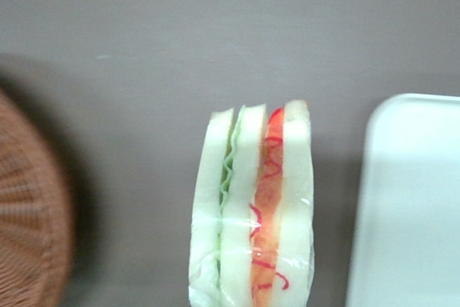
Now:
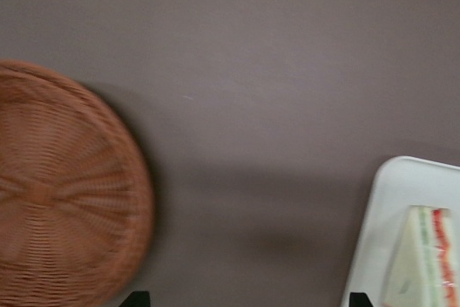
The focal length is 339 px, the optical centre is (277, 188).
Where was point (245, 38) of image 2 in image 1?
out of view
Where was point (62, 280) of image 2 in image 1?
out of view
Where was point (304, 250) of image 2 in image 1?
hidden
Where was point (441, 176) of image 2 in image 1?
out of view
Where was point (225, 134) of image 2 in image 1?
[155, 98]
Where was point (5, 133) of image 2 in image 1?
out of view
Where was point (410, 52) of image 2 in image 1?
out of view
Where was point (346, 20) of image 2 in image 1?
out of view
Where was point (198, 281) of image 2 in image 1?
[155, 296]
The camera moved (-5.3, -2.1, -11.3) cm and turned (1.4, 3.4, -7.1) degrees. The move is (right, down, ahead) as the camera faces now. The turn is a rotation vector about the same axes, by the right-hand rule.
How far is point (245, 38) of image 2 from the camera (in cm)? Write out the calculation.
Same point in image 1: out of view, so can't triangulate
Estimated depth ≈ 38.9 cm
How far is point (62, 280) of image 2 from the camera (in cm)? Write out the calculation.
Same point in image 1: out of view, so can't triangulate
Estimated depth ≈ 42.8 cm
